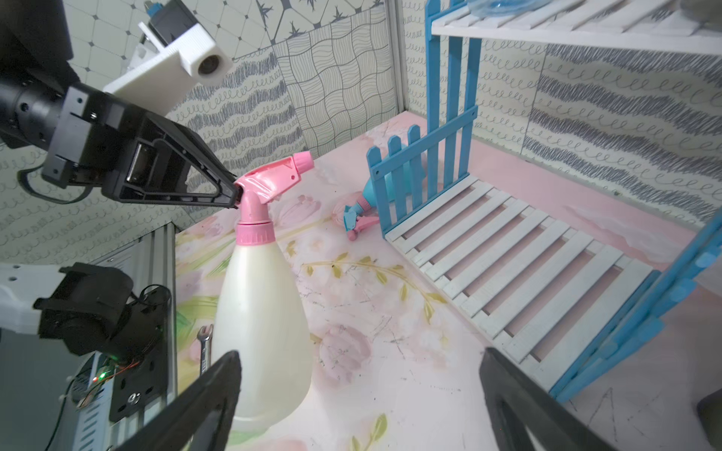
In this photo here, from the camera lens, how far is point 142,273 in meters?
0.532

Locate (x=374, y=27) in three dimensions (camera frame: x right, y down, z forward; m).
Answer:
(0.044, -0.471, 0.660)

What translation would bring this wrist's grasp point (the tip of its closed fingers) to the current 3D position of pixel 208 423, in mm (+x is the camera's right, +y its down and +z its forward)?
(-49, 10, -14)

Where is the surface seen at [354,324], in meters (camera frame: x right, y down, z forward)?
(-0.004, 0.139, 0.363)

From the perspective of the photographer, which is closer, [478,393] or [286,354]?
[286,354]

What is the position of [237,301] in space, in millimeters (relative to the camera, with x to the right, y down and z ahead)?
(-93, 59, 196)

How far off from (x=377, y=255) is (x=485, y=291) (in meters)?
0.171

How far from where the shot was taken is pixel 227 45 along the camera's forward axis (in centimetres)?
52.0

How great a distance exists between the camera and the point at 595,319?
288mm

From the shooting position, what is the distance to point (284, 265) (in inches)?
8.61

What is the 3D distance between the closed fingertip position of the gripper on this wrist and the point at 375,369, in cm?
25.7

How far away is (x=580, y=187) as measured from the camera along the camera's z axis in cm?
44.0

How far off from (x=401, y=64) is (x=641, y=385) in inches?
29.92

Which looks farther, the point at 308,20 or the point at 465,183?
the point at 308,20

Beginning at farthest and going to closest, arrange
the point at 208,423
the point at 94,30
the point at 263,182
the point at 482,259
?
the point at 94,30, the point at 482,259, the point at 263,182, the point at 208,423

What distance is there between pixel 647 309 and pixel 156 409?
0.534m

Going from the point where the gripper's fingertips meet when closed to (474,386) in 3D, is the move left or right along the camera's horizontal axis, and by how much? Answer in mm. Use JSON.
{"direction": "right", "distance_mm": 132}

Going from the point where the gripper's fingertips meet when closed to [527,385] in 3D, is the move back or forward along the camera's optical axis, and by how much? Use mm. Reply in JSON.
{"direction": "back", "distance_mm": 22}

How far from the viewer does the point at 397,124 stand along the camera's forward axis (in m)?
0.728

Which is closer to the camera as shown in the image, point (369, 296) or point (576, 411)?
point (576, 411)

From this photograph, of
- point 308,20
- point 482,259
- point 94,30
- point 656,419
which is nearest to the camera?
point 656,419

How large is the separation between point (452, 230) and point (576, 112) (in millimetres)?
287

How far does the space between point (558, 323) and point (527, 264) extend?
0.253 ft

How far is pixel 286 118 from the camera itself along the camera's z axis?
655mm

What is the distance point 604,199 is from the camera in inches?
16.24

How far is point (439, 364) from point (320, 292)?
0.648 feet

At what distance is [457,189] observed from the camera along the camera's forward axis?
0.471 metres
